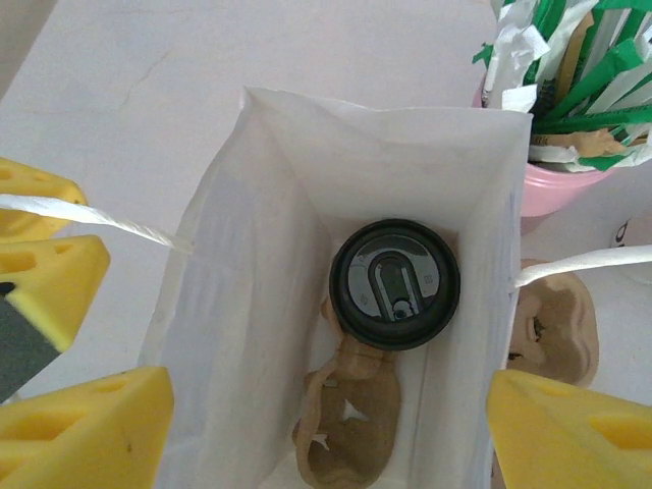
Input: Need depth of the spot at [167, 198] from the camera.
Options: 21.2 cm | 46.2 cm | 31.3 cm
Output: 46.2 cm
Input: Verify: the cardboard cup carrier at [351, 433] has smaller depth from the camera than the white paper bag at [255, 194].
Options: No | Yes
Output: No
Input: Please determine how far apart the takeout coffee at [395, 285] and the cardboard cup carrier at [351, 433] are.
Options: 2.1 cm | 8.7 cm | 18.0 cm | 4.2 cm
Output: 18.0 cm
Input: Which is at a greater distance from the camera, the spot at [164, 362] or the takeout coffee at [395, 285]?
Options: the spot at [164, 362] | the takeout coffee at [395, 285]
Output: the takeout coffee at [395, 285]
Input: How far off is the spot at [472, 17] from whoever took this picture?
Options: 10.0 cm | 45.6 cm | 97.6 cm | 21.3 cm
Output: 45.6 cm
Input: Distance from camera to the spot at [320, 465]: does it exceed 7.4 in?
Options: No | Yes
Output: Yes
